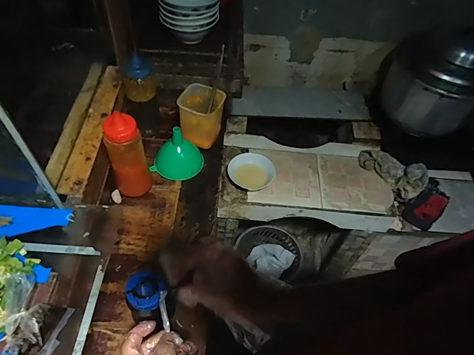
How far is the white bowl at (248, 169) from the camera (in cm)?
109.9
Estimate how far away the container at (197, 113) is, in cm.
77.1
